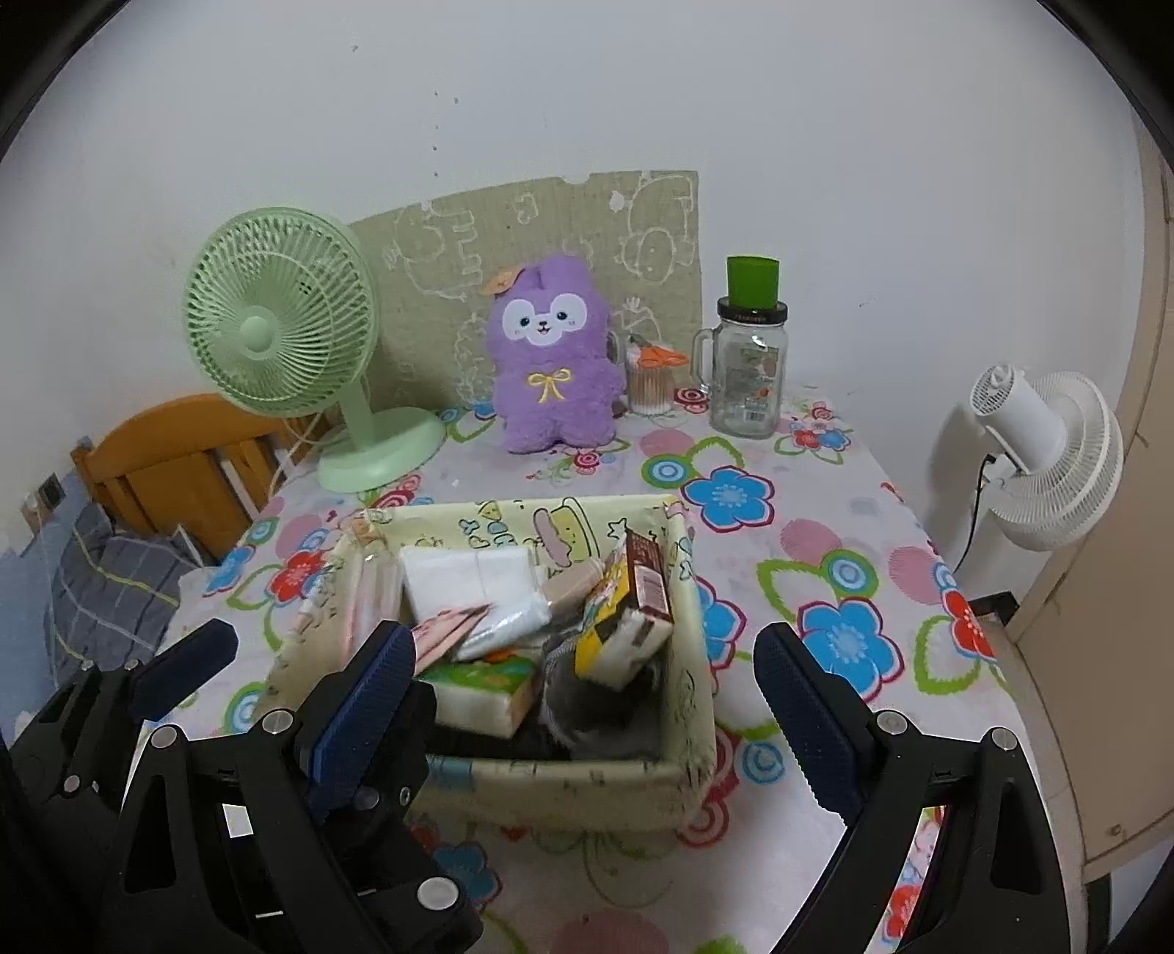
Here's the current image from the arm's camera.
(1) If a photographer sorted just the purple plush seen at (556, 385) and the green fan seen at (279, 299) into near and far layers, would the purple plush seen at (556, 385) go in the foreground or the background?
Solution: the background
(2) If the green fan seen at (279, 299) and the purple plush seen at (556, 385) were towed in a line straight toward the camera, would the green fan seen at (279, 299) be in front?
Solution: yes
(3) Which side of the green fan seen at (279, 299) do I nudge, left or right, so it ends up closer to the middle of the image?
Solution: left
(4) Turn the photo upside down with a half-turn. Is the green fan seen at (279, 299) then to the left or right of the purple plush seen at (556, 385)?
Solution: right
